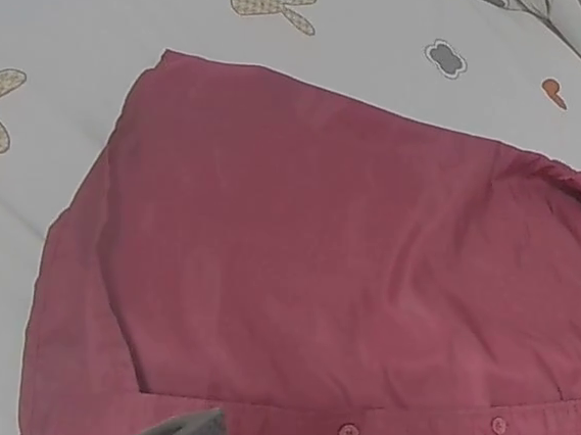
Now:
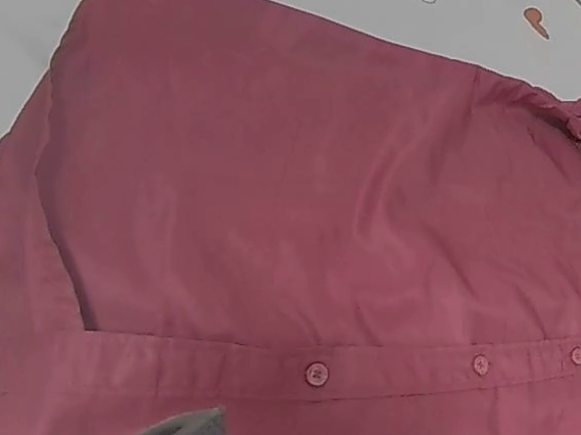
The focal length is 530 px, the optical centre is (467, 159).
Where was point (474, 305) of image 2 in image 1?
[494, 370]
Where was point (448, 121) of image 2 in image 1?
[471, 194]
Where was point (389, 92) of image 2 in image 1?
[416, 168]
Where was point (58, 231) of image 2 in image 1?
[114, 300]
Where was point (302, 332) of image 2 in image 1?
[336, 395]
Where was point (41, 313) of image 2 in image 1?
[99, 375]
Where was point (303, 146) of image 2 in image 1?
[337, 221]
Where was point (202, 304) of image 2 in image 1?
[245, 369]
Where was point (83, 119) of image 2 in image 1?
[136, 196]
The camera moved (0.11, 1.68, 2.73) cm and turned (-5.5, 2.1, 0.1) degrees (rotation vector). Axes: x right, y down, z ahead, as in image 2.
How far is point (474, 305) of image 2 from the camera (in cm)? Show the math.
Same point in image 1: (494, 370)
Lens distortion: too large to triangulate
Depth ~ 34.0 cm
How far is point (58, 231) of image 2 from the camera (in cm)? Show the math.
Same point in image 1: (114, 300)
Lens distortion: too large to triangulate
Depth ~ 21.2 cm
